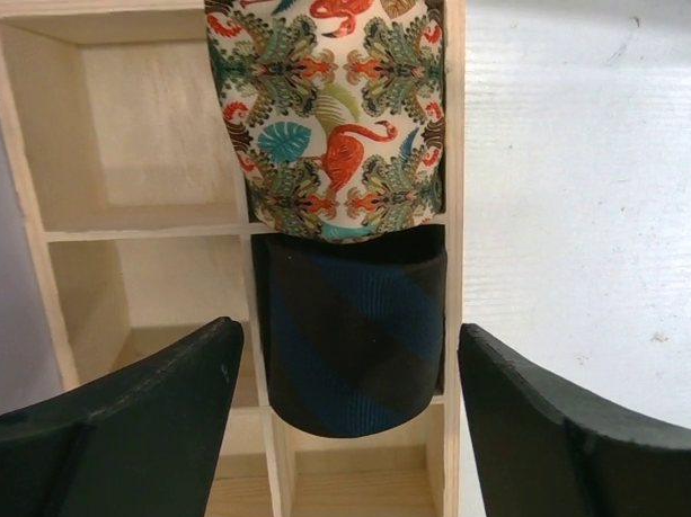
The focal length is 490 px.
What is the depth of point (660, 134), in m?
0.224
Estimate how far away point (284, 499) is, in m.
0.227
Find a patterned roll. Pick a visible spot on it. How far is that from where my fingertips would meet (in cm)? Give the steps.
Where the fingertips would meet: pixel (346, 331), depth: about 14.9 cm
Patterned roll: pixel (325, 64), depth: about 13.3 cm
Ahead = object depth - fingertip depth = 13.3 - 14.9 = -1.6 cm
Right of the fingertips: about -0.5 cm
Down from the fingertips: about -7.5 cm
Distance = sqrt(ahead^2 + right^2 + down^2) = sqrt((-1.6)^2 + (-0.5)^2 + (-7.5)^2) = 7.7 cm
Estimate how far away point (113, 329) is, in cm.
22.4
